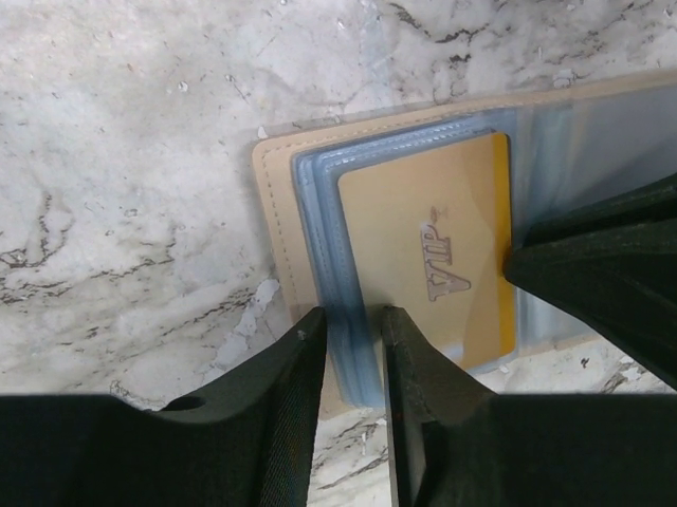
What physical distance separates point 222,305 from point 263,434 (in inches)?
3.59

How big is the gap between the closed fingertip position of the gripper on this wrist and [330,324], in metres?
0.012

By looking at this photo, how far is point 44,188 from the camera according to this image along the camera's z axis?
0.422 feet

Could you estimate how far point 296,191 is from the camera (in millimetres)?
140

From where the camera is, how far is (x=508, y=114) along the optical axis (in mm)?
144

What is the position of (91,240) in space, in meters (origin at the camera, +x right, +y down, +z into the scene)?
(-0.070, -0.004, 0.136)

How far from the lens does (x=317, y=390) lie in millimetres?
124

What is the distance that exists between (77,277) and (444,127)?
0.387 ft

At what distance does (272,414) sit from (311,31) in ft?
0.336

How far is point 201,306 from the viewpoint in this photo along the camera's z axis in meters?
0.150

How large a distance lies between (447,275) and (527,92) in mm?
66

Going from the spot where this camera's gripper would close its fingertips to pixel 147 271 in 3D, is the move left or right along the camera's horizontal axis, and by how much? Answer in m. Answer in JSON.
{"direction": "left", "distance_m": 0.062}

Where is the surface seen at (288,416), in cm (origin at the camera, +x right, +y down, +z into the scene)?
(-0.9, 2.9, 8.2)

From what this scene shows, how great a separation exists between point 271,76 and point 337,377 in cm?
10.3

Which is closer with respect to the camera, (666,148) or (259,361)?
(259,361)

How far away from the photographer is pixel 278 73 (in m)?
0.129

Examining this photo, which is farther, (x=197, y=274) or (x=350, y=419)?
(x=350, y=419)

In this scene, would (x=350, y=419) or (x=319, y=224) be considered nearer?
(x=319, y=224)

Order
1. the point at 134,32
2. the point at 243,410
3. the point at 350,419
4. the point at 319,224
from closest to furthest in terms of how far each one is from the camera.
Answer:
the point at 243,410 → the point at 134,32 → the point at 319,224 → the point at 350,419

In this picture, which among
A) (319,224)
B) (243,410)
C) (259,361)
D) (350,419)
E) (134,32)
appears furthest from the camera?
(350,419)

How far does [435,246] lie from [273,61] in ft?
0.245

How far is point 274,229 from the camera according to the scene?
14.5 centimetres

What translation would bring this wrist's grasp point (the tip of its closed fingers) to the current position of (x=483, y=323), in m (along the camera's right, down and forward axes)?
(0.049, 0.006, 0.018)

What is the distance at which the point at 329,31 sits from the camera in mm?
128

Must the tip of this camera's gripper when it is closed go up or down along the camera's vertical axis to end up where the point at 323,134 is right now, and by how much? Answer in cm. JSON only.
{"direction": "up", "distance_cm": 5.5}

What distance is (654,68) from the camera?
0.494 feet

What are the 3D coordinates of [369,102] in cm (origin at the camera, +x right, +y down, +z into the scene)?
(1.0, -4.5, 13.7)
